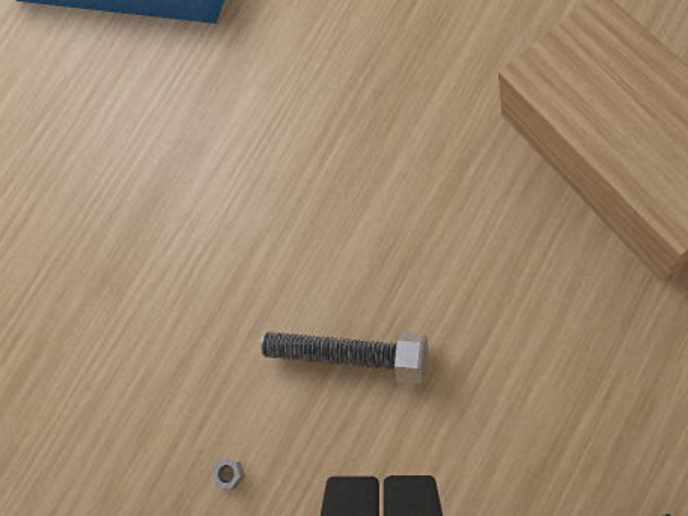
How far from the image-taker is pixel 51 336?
0.962 ft

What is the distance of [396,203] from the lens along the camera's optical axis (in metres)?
0.271

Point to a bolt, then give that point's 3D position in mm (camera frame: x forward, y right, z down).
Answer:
[354,352], at (246, 4, 34)

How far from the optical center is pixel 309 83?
0.297 meters

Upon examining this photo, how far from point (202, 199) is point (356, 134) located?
7.0 centimetres

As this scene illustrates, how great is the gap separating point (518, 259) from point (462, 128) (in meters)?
0.058

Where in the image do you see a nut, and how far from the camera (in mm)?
(220, 474), 255 mm

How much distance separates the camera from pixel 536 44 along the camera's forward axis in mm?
239

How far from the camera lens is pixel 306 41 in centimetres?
30.3

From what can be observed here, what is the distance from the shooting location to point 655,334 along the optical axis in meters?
0.232

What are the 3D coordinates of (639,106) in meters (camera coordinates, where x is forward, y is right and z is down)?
(0.224, 0.096, -0.050)

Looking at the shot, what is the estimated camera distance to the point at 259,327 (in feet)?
0.887

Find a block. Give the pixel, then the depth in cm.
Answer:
(639, 134), 22.1 cm

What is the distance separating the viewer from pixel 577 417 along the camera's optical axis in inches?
9.10

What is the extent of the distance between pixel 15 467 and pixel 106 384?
0.159ft

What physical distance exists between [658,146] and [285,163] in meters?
0.143

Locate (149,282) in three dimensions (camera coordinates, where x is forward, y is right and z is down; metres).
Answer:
(0.289, -0.080, 0.010)
